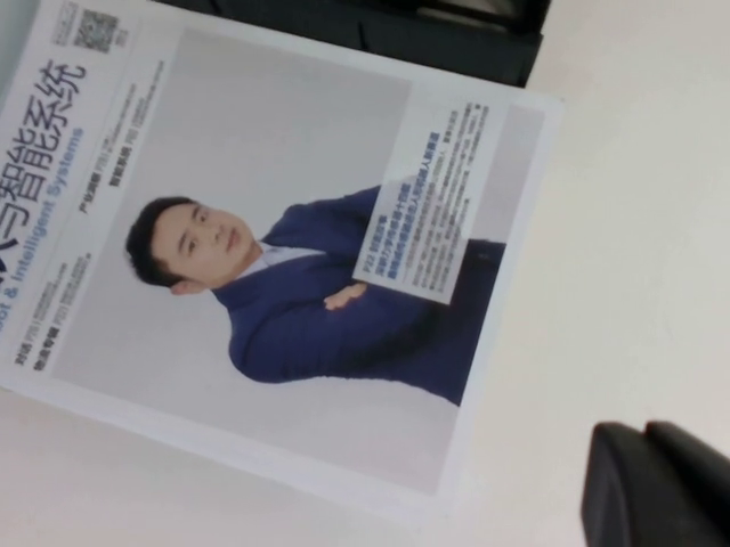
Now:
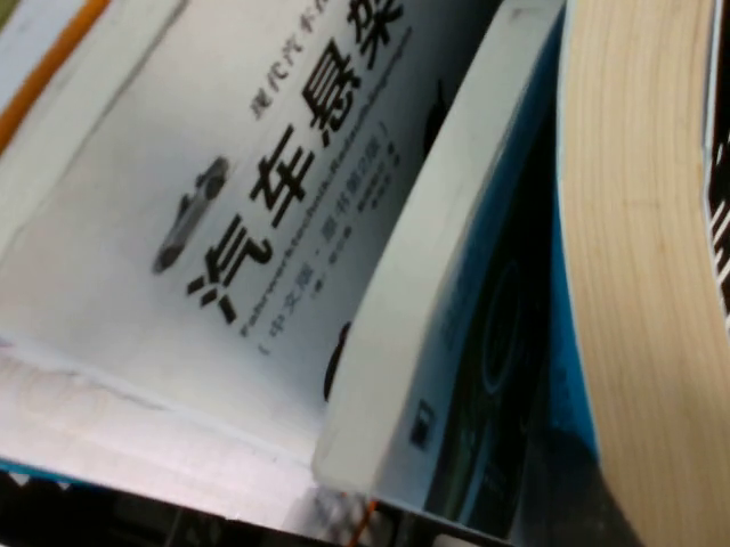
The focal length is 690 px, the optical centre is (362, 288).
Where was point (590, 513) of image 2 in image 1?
on the gripper
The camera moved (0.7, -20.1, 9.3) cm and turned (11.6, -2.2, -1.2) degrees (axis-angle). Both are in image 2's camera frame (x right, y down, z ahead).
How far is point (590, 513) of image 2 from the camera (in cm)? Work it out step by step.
In image 1: it moves with the camera, so can't triangulate
Estimated depth ~ 8.6 cm
